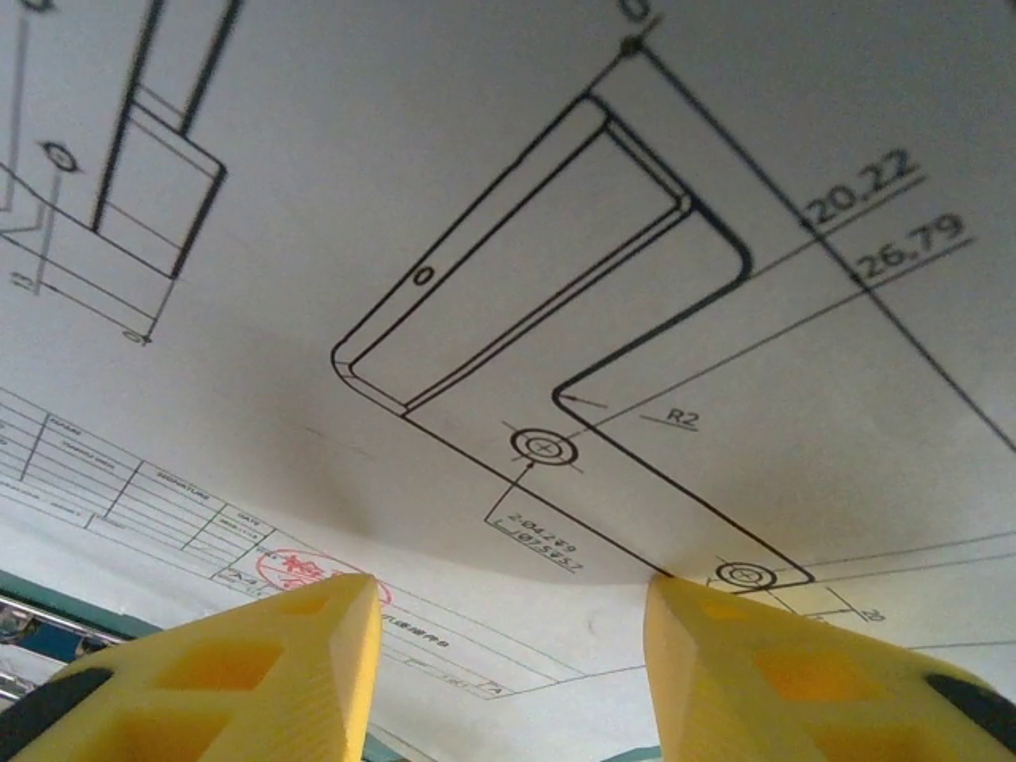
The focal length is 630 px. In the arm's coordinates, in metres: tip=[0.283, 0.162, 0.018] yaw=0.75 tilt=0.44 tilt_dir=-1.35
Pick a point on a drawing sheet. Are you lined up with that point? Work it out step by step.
Drawing sheet: at (523, 318)
Going straight down, the gripper lands at: (521, 574)
Gap right in the image ≈ 0.000 m
Gap up in the image ≈ 0.052 m
Image right, in the arm's axes = (cos(yaw), sin(yaw)) = (cos(0.75), sin(0.75)) = (0.732, 0.682)
Image up, in the arm's axes = (-sin(yaw), cos(yaw)) = (-0.682, 0.732)
Move = gap right × image right + gap up × image up = 0.000 × (0.732, 0.682) + 0.052 × (-0.682, 0.732) = (-0.035, 0.038) m
New position = tip + move = (0.283, 0.162) + (-0.035, 0.038) = (0.248, 0.200) m
Length of the move = √((-0.035)² + 0.038²) = 0.052 m
Lined up (within 0.02 m)? 0.052 ≥ 0.02, so no
